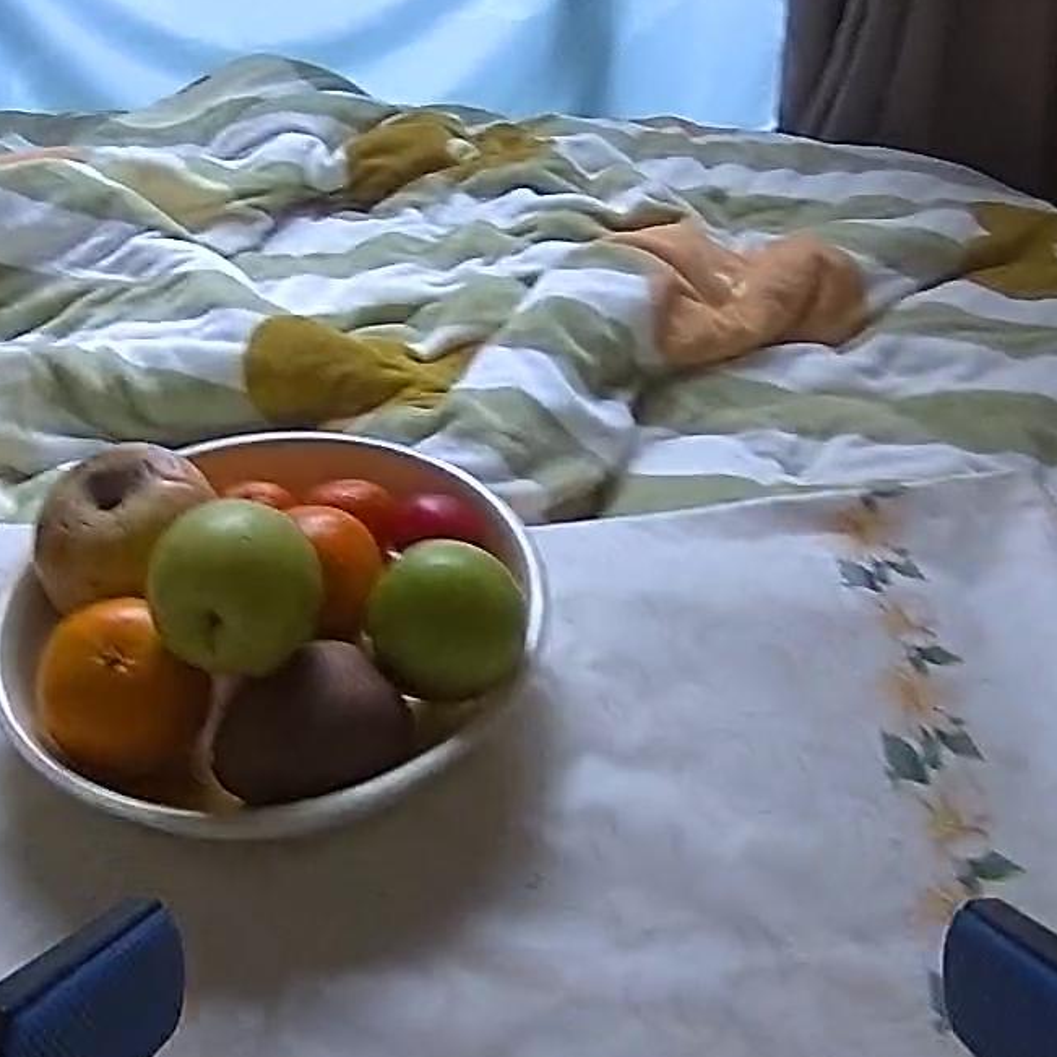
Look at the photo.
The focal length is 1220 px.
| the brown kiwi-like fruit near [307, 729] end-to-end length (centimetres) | 6.2 |
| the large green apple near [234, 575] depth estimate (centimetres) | 34.6 |
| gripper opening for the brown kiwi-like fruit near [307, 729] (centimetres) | 4.1 |
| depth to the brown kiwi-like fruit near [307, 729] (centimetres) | 35.8 |
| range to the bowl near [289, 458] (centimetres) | 47.9 |
